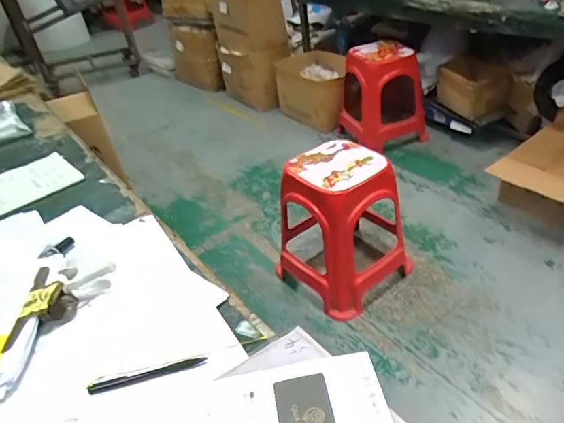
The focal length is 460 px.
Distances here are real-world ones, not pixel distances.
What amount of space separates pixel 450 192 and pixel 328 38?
129.4cm

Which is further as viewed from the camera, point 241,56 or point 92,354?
point 241,56

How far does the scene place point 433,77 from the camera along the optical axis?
2.32 meters

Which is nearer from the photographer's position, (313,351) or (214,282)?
(313,351)

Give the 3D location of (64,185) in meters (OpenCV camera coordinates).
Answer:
(-0.417, -0.049, 0.966)

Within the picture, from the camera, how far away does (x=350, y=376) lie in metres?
0.45

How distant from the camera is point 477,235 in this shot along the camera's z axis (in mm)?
1810

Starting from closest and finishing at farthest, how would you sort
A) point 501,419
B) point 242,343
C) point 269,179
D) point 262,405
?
point 262,405, point 242,343, point 501,419, point 269,179

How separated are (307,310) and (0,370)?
1.18 metres

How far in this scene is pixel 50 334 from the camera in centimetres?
65.3

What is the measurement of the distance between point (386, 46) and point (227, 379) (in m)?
2.11

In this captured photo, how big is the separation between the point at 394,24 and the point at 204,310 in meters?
2.14

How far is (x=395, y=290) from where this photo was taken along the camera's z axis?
164.5 centimetres

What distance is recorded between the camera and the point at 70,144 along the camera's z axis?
1.08 meters

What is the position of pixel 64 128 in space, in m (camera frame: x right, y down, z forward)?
(-0.502, -0.194, 1.169)

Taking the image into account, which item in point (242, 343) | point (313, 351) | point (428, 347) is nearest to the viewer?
point (313, 351)

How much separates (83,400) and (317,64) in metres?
2.27

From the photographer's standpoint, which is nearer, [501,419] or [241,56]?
[501,419]

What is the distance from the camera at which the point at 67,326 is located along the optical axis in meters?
0.66

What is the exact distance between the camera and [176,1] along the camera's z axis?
2598 millimetres

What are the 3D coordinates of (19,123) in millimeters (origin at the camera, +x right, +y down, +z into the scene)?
(-589, -198, 1148)

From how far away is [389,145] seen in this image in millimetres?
2353

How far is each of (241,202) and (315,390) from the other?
5.567ft
